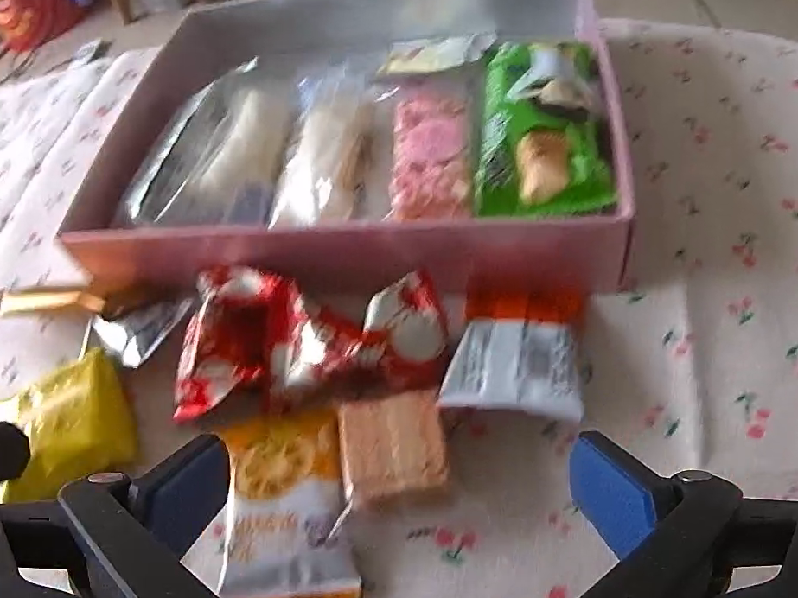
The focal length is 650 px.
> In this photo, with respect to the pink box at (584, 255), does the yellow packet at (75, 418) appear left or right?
left
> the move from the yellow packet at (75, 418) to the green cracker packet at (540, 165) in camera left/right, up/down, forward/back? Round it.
18 cm to the right / 10 cm up / 2 cm forward
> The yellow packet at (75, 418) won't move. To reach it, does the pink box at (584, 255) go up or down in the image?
down
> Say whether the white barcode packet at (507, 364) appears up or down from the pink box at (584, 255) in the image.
down
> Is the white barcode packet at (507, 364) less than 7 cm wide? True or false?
true
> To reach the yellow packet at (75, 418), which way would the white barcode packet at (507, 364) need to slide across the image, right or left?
left
